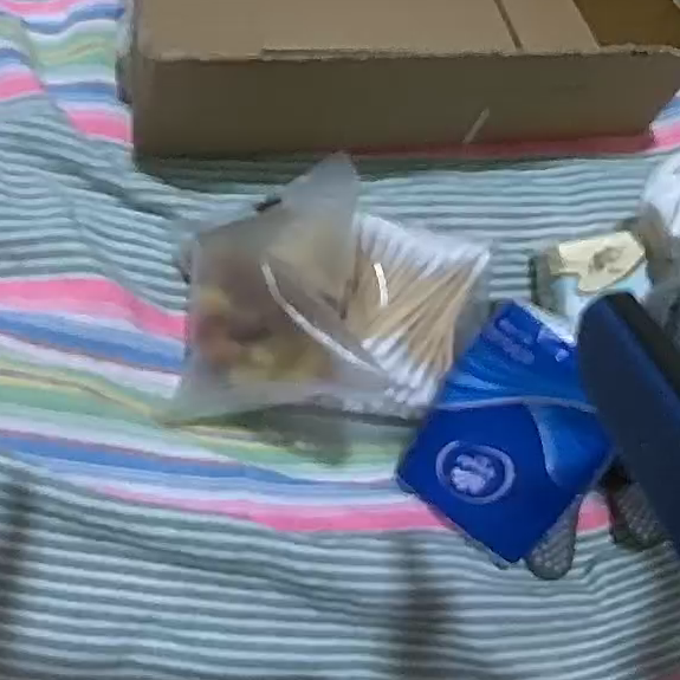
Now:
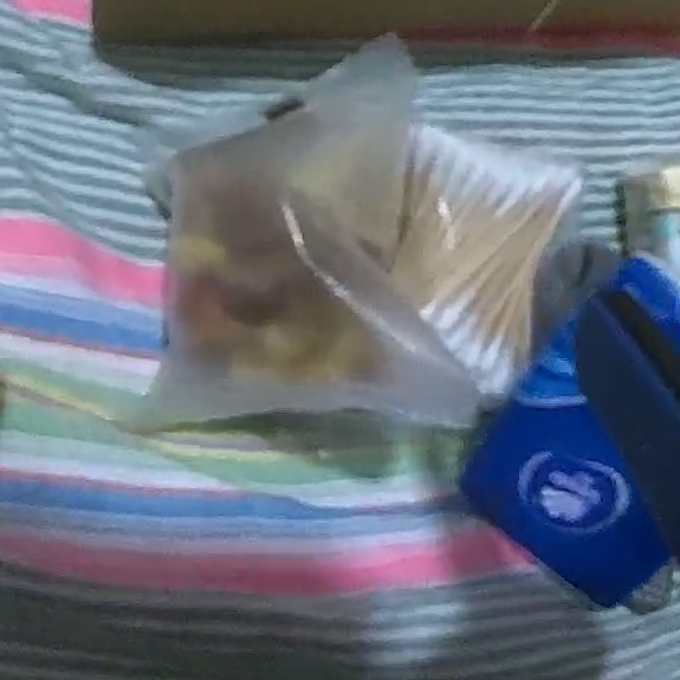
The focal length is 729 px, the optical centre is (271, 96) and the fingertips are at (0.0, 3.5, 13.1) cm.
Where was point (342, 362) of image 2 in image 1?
[308, 369]
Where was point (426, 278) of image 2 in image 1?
[368, 321]
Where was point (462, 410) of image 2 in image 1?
[397, 413]
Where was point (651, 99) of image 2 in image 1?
[564, 192]
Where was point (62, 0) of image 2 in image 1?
[109, 125]
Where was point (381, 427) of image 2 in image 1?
[339, 430]
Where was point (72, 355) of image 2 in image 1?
[124, 371]
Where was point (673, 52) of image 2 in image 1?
[588, 153]
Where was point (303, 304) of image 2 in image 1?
[280, 331]
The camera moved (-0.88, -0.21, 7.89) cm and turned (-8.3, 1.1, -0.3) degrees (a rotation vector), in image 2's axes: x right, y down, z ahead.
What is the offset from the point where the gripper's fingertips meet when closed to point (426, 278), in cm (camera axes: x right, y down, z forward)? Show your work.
Match in image 1: (368, 321)
Lens distortion: small
Corrected for the turn = (368, 321) rotated by (8.3, -1.1, 0.3) degrees = (350, 210)
Parallax in x = 350 − 426 = -76 px
Pixels from centre = 350 − 271 = 79 px
Depth = (focal length × move right − pixels from centre × move ahead) ÷ parallax = (729 × (-0.88) − 79 × 7.89) ÷ (-76) = (-641.52 − 623.31) ÷ (-76) = -1264.83 ÷ (-76) = 16.6 cm
Right of the camera ≈ 3.7 cm
Down from the camera ≈ 4.3 cm
From the fingertips = (right, down, depth) − fingertips = (3.7, 4.3, 16.6) − (0.0, 3.5, 13.1) = (3.7, 0.8, 3.5) cm
Between the fingers? no
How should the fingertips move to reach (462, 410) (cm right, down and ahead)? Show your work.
Match in image 1: (397, 413)
Lens distortion: large, but it mostly cancels out here
Corrected for the turn = (397, 413) rotated by (8.3, -1.1, 0.3) degrees = (375, 294)
Parallax in y = 294 − 410 = -116 px
Pixels from centre = 294 − 96 = 198 px
Depth = (focal length × move down − pixels from centre × move ahead) ÷ parallax = (729 × (-0.21) − 198 × 7.89) ÷ (-116) = (-153.09 − 1562.22) ÷ (-116) = -1715.31 ÷ (-116) = 14.8 cm
Right of the camera ≈ 4.2 cm
Down from the camera ≈ 7.0 cm
From the fingertips = (right, down, depth) − fingertips = (4.2, 7.0, 14.8) − (0.0, 3.5, 13.1) = (4.2, 3.5, 1.7) cm
Between the fingers? no
